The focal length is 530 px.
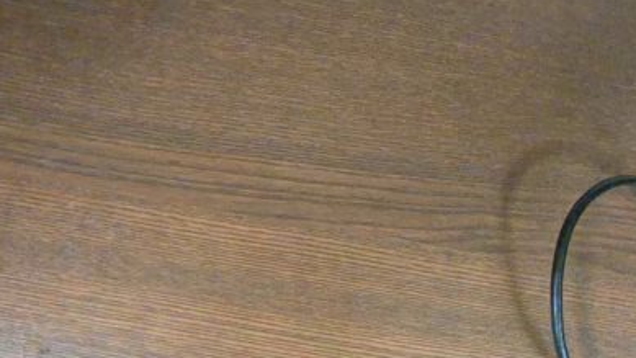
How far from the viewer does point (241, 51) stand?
312 mm

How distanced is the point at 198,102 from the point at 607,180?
0.236m

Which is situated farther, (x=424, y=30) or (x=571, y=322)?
(x=424, y=30)

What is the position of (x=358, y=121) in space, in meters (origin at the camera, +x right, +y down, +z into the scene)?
(0.024, -0.032, 0.303)

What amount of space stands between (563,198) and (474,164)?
5.4 centimetres

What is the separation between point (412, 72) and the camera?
30.7cm

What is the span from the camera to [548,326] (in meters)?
0.281

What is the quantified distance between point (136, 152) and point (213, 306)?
0.313 feet

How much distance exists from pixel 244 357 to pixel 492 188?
0.165m

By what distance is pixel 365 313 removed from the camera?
285mm

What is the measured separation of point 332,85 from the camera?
30.7cm

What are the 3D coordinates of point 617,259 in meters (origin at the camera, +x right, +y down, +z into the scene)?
(0.169, 0.045, 0.285)

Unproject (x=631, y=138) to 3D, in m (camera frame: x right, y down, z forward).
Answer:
(0.182, -0.024, 0.297)

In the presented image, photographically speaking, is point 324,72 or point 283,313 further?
point 324,72

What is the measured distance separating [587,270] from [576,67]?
0.118 metres

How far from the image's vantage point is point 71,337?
28.8 cm

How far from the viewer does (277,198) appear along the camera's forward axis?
0.974 ft

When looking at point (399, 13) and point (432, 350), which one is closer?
point (432, 350)

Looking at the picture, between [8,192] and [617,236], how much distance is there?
1.115ft

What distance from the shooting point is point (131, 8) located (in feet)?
1.044

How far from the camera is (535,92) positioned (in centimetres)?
30.3
